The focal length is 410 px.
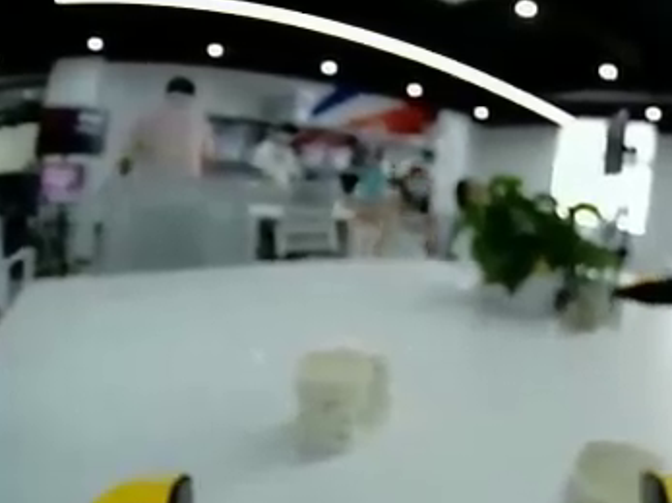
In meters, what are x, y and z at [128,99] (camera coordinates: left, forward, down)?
(2.653, 4.478, -1.946)

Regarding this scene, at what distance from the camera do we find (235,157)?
17.018 feet

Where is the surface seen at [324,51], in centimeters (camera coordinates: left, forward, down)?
(26.2, 541.0, -285.9)

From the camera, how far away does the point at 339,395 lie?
33.7cm

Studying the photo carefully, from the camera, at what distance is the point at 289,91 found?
546.7 centimetres

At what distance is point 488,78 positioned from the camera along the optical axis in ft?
14.792

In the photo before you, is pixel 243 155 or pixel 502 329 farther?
pixel 243 155

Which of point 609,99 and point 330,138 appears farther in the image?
point 330,138

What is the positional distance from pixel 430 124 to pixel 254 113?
115.31 inches

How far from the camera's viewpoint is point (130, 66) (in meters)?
4.403

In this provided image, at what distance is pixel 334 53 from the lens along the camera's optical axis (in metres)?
5.489

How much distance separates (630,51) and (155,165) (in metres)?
4.453

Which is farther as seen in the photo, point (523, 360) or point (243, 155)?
point (243, 155)

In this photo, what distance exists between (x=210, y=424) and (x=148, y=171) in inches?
85.07

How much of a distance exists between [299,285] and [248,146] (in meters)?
4.658

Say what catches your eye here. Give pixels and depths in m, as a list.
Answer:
- white table (132, 389): 0.441 m
- potted plant (529, 238): 0.776 m

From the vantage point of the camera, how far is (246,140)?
206.81 inches

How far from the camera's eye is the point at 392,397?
470 mm
